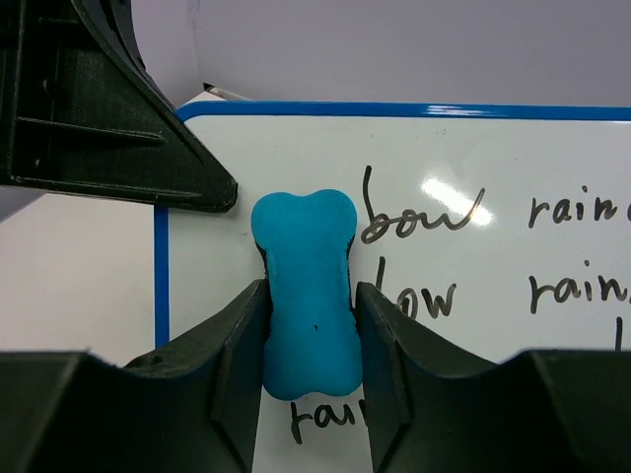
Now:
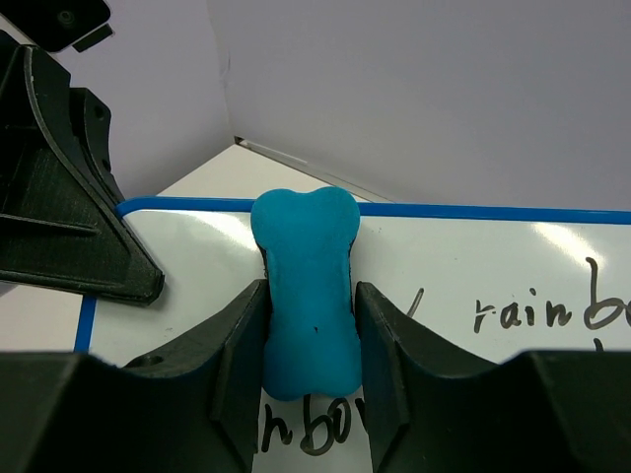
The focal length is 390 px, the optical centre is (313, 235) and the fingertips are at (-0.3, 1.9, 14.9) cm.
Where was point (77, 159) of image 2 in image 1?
[125, 58]
